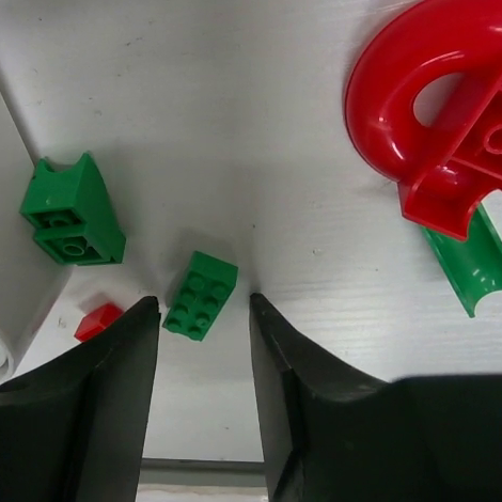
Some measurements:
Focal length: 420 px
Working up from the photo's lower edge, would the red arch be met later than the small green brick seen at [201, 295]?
yes

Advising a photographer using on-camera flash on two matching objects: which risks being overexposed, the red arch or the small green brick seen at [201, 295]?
the red arch

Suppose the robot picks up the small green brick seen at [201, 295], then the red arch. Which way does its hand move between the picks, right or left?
right

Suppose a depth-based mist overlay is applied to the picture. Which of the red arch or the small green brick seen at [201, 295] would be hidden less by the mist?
the red arch

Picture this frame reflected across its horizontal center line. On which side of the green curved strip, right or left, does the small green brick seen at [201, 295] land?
left

